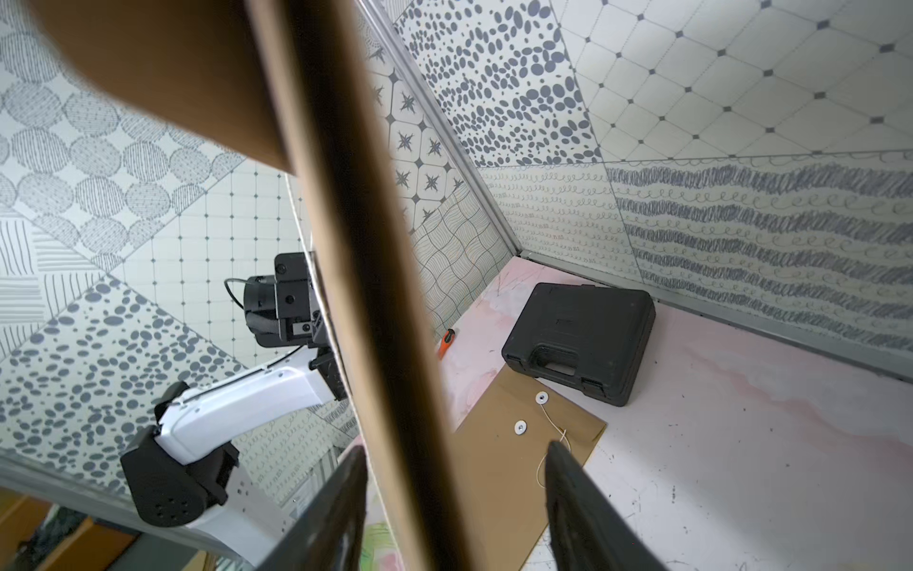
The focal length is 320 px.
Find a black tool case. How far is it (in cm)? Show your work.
Pixel: (578, 338)
Opposite edges: (522, 311), (643, 353)
Span in the image = sqrt((643 - 522)**2 + (353 - 311)**2) = 128 px
Real span ~ 22.9 cm
Depth = focal length * real span / span in the image = 320 * 22.9 / 128 = 57.2 cm
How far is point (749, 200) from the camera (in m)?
0.389
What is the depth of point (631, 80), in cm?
39.5
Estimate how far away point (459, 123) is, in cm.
74.3
